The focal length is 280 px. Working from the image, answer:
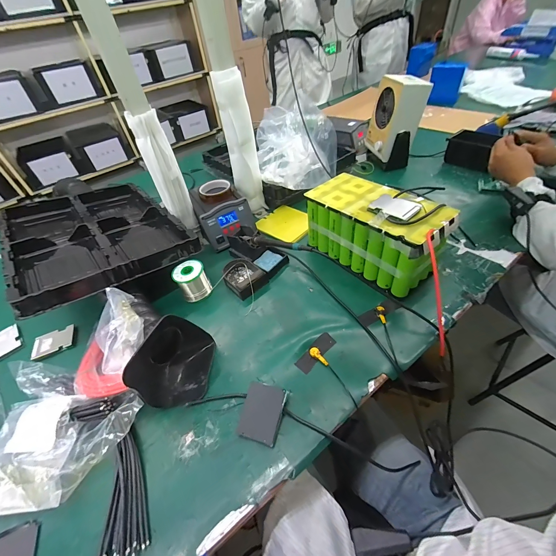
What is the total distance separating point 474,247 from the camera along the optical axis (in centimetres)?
65.9

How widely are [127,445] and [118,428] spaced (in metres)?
0.032

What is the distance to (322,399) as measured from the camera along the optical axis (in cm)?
44.9

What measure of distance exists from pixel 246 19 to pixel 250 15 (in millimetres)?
25

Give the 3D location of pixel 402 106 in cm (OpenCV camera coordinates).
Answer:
(37.1, -51.1, 83.2)

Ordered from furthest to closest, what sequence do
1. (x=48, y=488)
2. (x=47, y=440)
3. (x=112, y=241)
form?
(x=112, y=241), (x=47, y=440), (x=48, y=488)

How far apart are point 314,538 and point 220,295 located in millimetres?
452

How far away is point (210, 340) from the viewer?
21.54 inches

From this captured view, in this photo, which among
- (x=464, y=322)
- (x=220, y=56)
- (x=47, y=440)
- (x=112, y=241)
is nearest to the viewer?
(x=47, y=440)

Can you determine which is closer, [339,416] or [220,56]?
[339,416]

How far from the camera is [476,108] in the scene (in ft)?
4.477

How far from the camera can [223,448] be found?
1.384ft

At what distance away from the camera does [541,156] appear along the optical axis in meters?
0.823

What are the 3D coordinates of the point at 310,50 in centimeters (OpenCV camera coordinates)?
(17.5, -122.4, 149.9)

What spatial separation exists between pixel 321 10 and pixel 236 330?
1.796 metres

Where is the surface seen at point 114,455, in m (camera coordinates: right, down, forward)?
(-0.243, 0.263, 0.414)

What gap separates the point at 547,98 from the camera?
1.416m

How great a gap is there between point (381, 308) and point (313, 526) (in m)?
0.366

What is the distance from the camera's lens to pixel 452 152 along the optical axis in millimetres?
928

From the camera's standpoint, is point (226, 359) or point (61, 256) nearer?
point (226, 359)

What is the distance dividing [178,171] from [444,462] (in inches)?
31.98

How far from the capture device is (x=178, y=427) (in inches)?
17.60

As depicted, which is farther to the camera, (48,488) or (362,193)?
(362,193)
